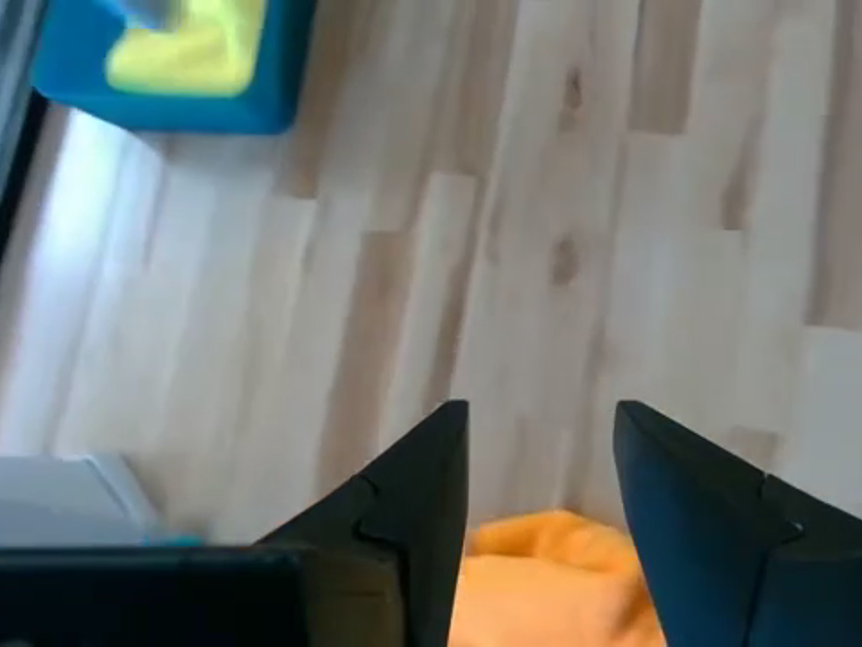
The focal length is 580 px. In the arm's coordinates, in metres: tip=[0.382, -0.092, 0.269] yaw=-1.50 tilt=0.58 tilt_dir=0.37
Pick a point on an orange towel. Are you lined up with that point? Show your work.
Orange towel: at (552, 583)
Spot straight below the gripper: (598, 442)
Offset right in the image ≈ -0.025 m
Offset up in the image ≈ -0.075 m
Image right, in the arm's axes = (cos(yaw), sin(yaw)) = (cos(-1.50), sin(-1.50)) = (0.071, -0.997)
Image up, in the arm's axes = (-sin(yaw), cos(yaw)) = (0.997, 0.071)
Move = offset right × image right + offset up × image up = -0.025 × (0.071, -0.997) + (-0.075) × (0.997, 0.071) = (-0.077, 0.020) m
New position = tip + move = (0.382, -0.092) + (-0.077, 0.020) = (0.305, -0.072) m
Distance to move = √((-0.077)² + 0.020²) = 0.080 m
Lined up (within 0.02 m)? 0.080 ≥ 0.02, so no
